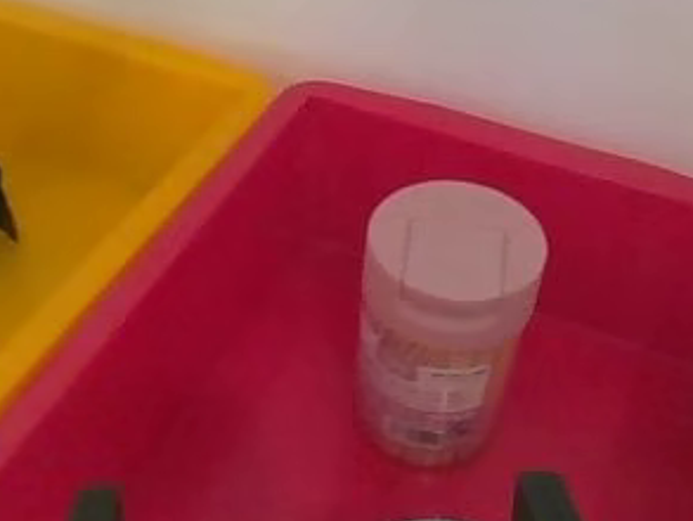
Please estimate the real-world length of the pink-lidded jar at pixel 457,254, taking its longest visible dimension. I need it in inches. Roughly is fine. I'd put the pink-lidded jar at pixel 457,254 at 3 in.
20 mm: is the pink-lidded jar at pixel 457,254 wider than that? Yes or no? yes
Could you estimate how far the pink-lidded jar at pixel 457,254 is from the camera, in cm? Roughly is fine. 26 cm.
